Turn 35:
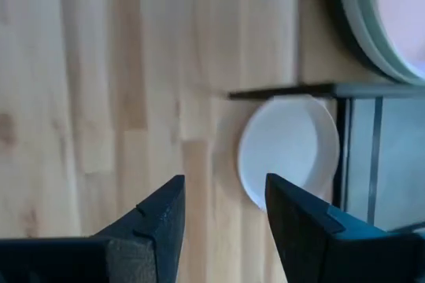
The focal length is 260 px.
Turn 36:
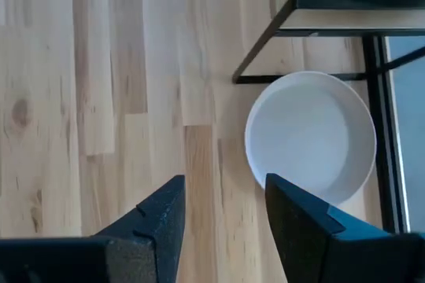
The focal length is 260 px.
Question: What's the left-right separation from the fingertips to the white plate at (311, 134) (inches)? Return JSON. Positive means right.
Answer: {"right_in": 5.5}

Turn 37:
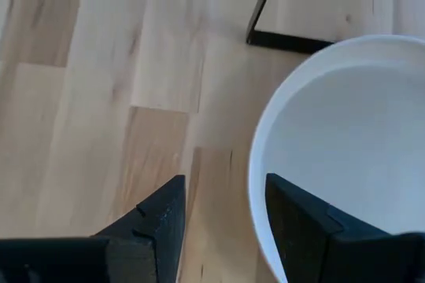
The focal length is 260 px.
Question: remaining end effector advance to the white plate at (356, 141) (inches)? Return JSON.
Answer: {"answer_in": 2.6}

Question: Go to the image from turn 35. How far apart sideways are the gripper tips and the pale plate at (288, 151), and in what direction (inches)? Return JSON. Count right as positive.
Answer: {"right_in": 4.9}

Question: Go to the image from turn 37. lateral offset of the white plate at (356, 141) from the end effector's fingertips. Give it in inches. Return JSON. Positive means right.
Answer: {"right_in": 3.7}

